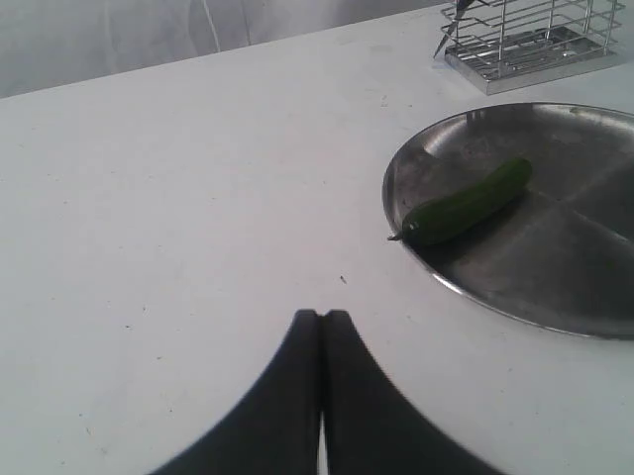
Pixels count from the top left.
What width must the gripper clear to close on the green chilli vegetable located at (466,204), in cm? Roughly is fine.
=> 3 cm.
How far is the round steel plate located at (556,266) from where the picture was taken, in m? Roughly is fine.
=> 0.31 m.
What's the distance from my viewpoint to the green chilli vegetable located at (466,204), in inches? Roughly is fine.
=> 13 in.
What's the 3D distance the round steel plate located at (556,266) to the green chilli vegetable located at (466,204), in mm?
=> 67 mm.
